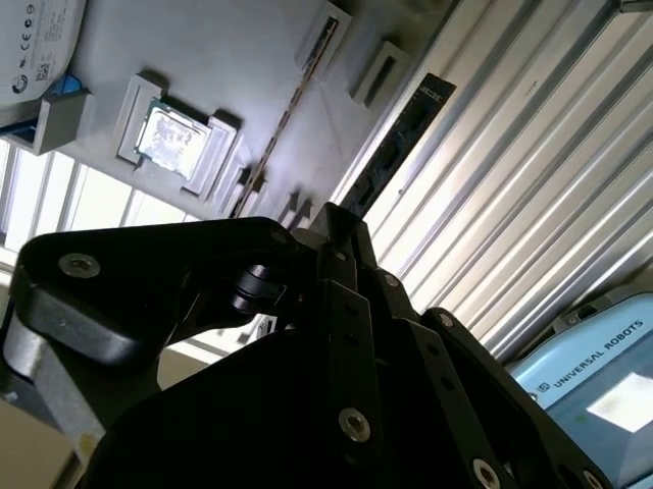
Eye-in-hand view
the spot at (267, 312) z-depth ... 11 cm.
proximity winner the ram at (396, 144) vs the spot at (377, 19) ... The ram at (396, 144).
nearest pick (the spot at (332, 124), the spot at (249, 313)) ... The spot at (249, 313).
